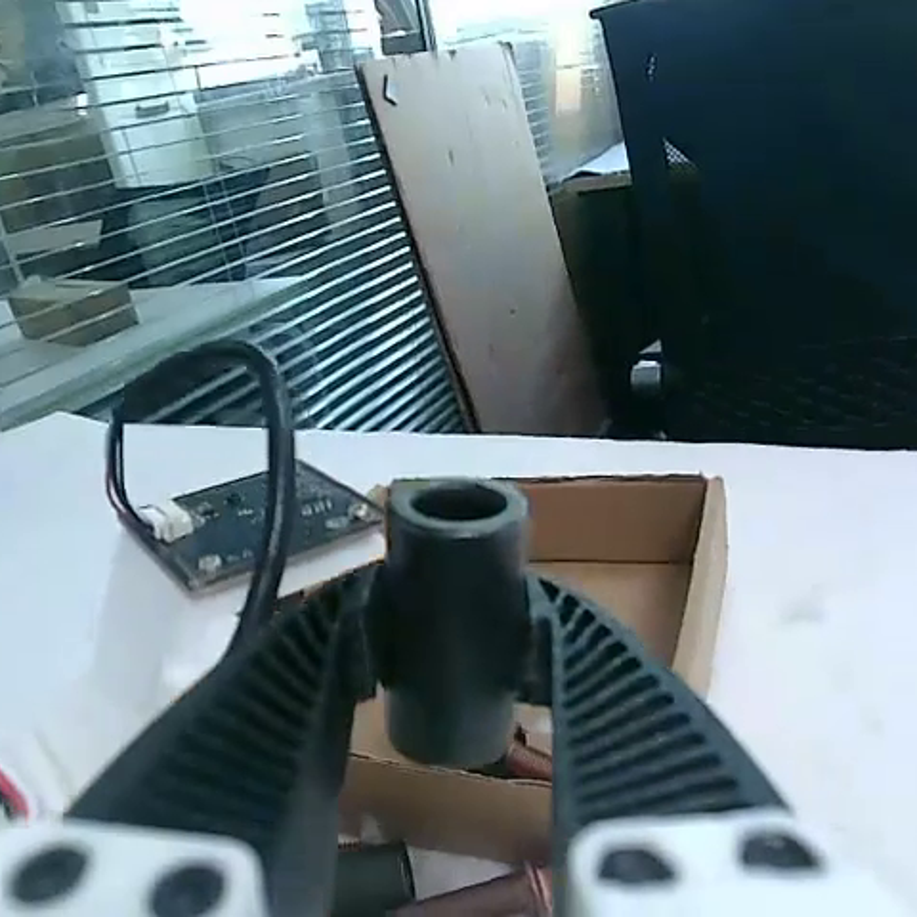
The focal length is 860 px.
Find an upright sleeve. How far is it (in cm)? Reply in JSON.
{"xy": [455, 545], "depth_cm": 11.0}
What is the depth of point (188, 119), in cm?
92.3
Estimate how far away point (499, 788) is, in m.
0.238
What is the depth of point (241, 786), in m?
0.087
